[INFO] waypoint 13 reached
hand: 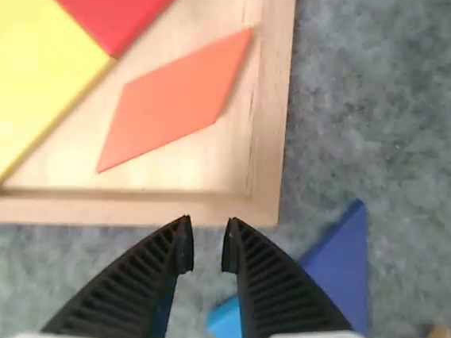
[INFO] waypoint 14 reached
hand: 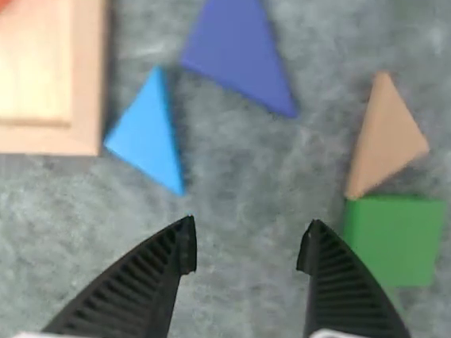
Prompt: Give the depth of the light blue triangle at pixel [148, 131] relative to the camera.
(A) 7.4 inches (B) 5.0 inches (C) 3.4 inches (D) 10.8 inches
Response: (B)

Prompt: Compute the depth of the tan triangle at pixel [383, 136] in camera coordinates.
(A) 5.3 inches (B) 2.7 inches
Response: (A)

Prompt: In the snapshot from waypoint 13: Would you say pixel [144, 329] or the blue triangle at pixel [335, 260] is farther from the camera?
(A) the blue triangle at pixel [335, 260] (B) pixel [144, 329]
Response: (A)

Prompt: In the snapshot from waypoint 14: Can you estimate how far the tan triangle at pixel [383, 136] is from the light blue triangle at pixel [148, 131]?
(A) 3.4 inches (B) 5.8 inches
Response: (A)

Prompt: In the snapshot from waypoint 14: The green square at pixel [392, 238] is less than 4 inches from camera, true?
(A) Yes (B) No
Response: (B)

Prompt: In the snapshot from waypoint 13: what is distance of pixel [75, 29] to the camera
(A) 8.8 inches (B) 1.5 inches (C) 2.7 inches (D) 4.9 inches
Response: (D)

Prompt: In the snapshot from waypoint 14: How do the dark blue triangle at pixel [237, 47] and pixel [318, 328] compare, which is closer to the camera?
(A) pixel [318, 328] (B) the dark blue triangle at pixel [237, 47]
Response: (A)

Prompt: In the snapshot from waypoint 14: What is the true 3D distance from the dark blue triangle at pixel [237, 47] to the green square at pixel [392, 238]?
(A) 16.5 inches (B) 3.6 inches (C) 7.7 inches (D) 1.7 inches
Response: (B)

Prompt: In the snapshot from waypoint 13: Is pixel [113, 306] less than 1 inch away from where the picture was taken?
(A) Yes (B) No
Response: (B)

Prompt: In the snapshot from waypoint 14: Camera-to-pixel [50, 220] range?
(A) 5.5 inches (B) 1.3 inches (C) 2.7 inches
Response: (A)

